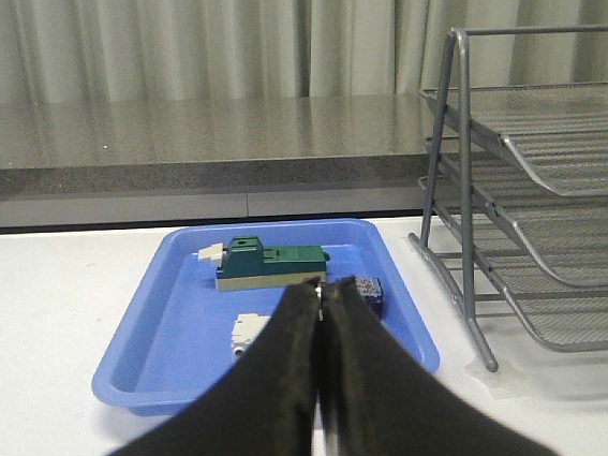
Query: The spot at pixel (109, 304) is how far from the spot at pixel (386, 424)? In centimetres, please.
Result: 54.4 cm.
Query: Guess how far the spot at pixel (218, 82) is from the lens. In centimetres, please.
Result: 125.3 cm.
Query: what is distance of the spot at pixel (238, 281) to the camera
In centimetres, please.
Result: 57.2 cm.
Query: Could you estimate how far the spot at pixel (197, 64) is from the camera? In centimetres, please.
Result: 123.3 cm.
